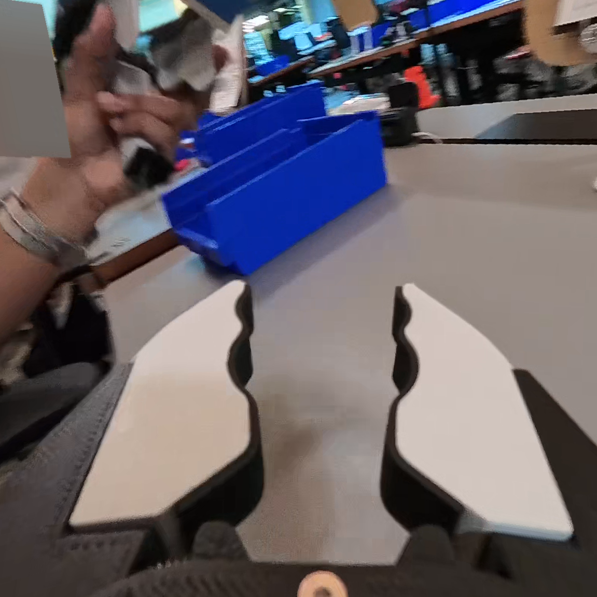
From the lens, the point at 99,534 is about 62 millimeters away.
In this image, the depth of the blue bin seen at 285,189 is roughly 526 millimeters.
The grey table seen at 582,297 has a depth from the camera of 287 millimeters.
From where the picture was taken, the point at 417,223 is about 481 millimeters away.
